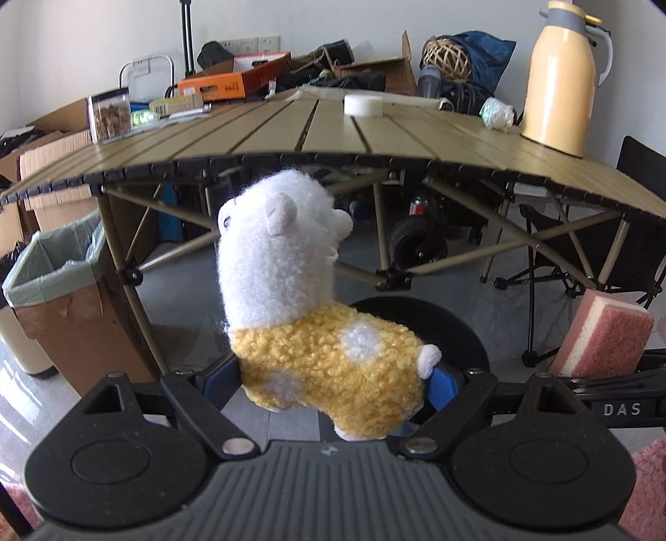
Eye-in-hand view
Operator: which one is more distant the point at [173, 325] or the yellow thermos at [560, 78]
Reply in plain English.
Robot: In terms of distance to the camera, between the point at [173, 325] and the yellow thermos at [560, 78] the larger belongs to the point at [173, 325].
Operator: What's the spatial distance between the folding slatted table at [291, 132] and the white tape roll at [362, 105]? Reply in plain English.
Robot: Going straight from the folding slatted table at [291, 132] to the white tape roll at [362, 105] covers 17.2cm.
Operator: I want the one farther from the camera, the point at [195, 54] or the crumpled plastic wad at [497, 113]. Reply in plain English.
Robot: Seen from the camera, of the point at [195, 54] and the crumpled plastic wad at [497, 113] the further one is the point at [195, 54].
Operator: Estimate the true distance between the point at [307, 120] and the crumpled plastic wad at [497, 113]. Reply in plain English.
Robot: The point at [307, 120] and the crumpled plastic wad at [497, 113] are 35.0cm apart.
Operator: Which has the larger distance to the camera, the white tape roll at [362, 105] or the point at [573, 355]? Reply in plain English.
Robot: Between the white tape roll at [362, 105] and the point at [573, 355], the one lying at greater depth is the white tape roll at [362, 105].
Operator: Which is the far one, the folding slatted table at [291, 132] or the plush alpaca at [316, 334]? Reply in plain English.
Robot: As for the folding slatted table at [291, 132] and the plush alpaca at [316, 334], the farther away is the folding slatted table.
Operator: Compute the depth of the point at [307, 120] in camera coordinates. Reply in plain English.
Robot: The point at [307, 120] sits 39.6cm from the camera.
